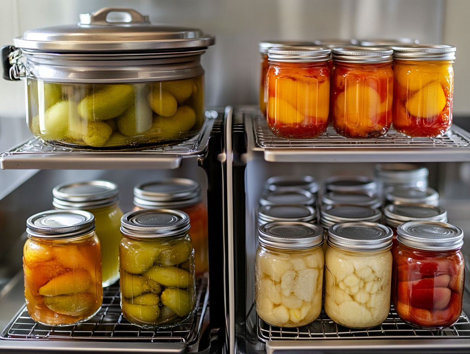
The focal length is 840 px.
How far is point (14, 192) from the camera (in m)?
1.138
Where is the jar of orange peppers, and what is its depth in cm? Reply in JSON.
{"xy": [182, 202], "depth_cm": 107.9}
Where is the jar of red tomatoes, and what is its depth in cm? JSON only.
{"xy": [429, 273], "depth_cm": 93.0}
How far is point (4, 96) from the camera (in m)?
1.195
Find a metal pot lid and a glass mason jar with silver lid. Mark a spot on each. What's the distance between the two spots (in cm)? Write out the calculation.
Metal pot lid: at (113, 34), depth: about 90.2 cm
Glass mason jar with silver lid: at (157, 267), depth: about 95.1 cm
Gap across the image: about 25.9 cm
Depth gap = 95.1 - 90.2 = 4.9 cm
Straight-line distance = sqrt(gap across the image^2 + depth gap^2) = sqrt(25.9^2 + 4.9^2) = 26.4 cm
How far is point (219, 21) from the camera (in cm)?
116.3
